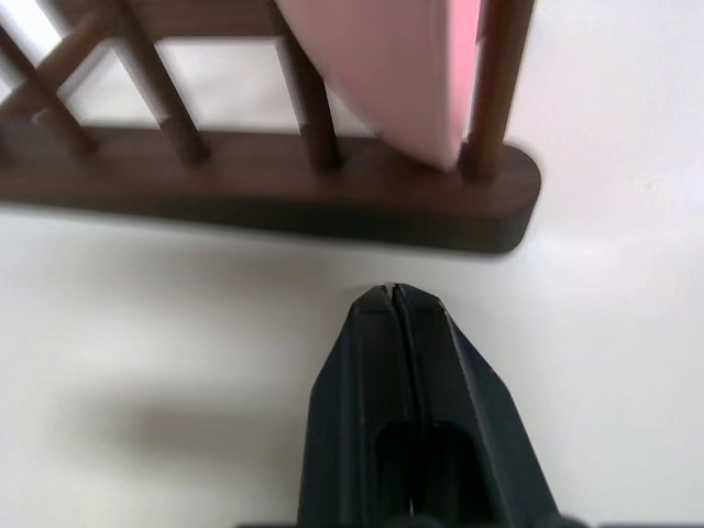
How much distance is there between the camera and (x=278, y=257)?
4.62 inches

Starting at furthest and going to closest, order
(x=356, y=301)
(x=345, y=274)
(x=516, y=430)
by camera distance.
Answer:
(x=345, y=274), (x=356, y=301), (x=516, y=430)

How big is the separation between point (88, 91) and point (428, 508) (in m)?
0.190

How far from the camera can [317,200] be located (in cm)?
11.1

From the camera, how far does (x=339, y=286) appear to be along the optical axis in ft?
0.364

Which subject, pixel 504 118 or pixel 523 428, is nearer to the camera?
pixel 523 428

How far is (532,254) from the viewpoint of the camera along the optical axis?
11.0cm

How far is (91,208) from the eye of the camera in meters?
0.134

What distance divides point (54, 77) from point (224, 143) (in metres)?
0.095

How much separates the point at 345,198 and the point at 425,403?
6.1 cm

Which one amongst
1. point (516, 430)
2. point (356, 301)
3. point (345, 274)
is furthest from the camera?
point (345, 274)

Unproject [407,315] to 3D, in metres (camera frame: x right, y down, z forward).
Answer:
(0.011, 0.009, 0.076)

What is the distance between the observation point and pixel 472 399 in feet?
0.207

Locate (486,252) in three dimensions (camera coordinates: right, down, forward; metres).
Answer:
(0.036, -0.003, 0.112)

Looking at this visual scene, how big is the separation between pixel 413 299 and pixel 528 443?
0.101ft

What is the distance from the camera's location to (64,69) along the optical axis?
6.71 inches

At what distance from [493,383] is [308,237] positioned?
68 millimetres

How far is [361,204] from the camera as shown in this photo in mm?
109

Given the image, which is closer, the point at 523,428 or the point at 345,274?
the point at 523,428

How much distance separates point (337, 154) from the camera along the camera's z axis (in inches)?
4.45

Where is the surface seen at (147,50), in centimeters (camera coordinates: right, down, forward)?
(-5.1, -5.6, 11.2)

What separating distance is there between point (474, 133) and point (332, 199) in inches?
1.47

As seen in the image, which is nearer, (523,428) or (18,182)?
(523,428)
